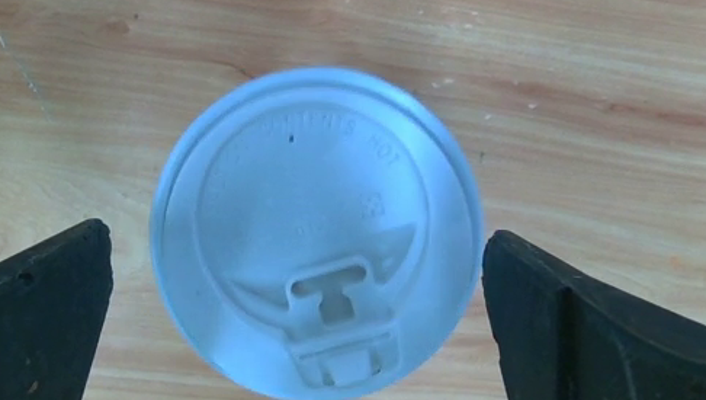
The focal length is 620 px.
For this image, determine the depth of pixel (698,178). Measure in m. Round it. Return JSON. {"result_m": 0.27}
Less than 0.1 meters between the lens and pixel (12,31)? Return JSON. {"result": false}
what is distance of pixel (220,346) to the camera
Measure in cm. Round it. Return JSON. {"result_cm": 14}
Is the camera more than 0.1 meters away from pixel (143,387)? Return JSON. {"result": true}
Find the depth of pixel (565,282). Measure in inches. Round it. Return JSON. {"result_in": 4}
